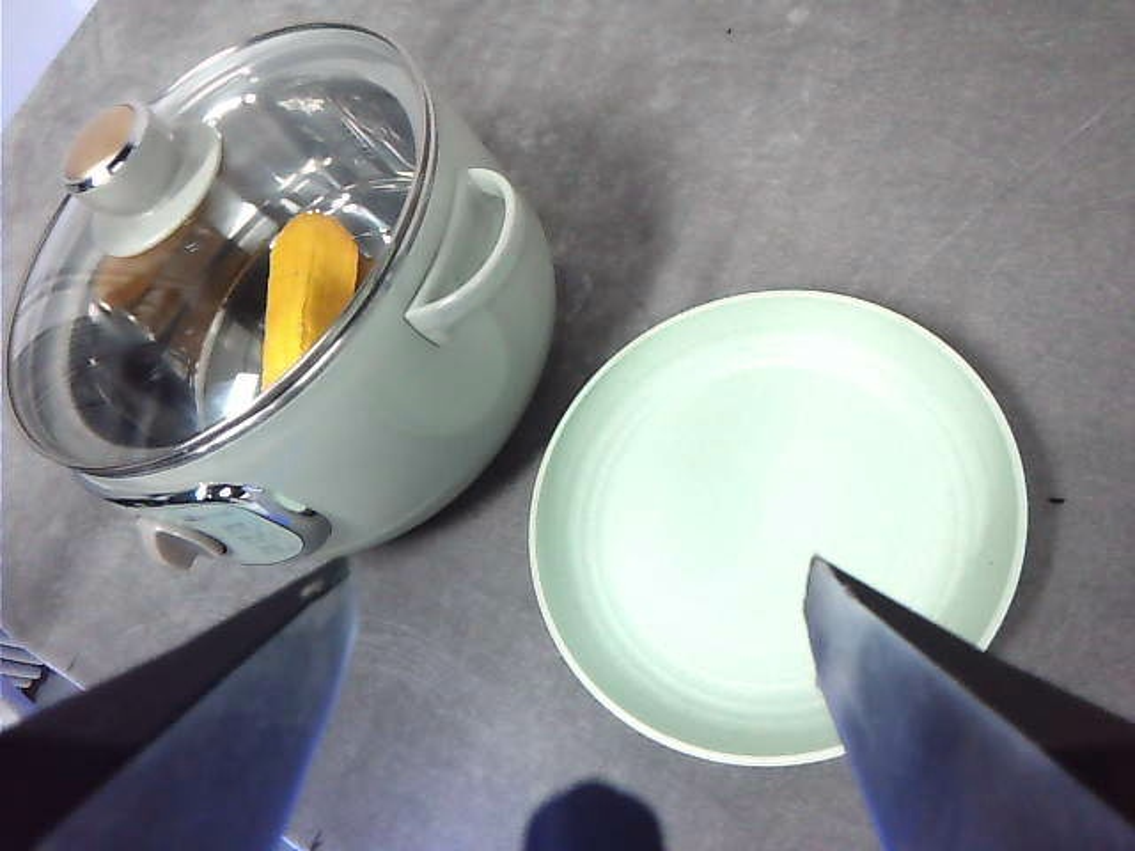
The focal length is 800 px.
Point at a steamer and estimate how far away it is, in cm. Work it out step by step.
Pixel: (382, 408)
Edge pixels: (76, 474), (475, 138)
Size in pixels = √((475 - 76)² + (474 - 138)²) = 522 px
Physical size ≈ 21.7 cm
Depth = focal length · physical size / size in pixels = 800 · 21.7 / 522 = 33.3 cm
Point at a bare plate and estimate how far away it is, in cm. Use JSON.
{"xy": [779, 515], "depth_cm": 34.1}
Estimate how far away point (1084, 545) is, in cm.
29.4
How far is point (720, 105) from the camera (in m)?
0.456
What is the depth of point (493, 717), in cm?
36.1
